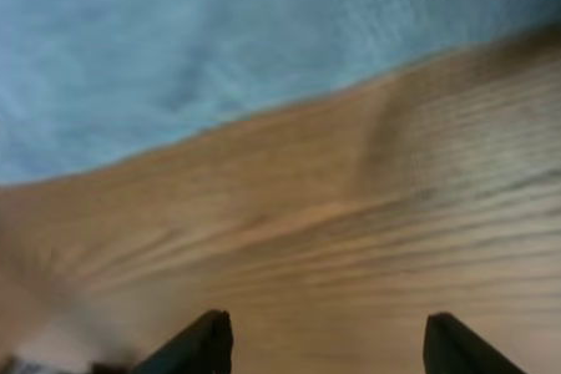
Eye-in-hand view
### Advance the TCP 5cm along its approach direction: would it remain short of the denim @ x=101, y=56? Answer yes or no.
yes

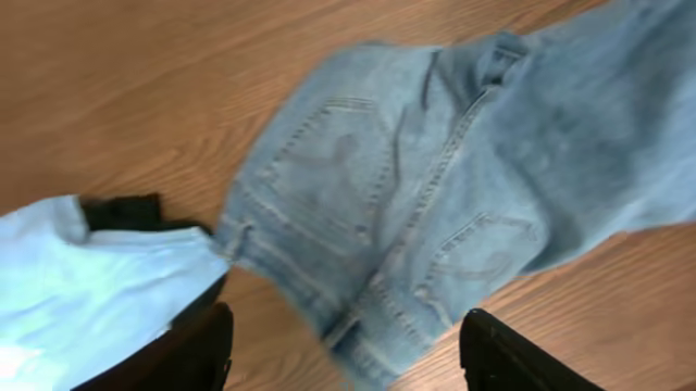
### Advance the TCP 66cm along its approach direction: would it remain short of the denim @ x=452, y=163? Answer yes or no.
no

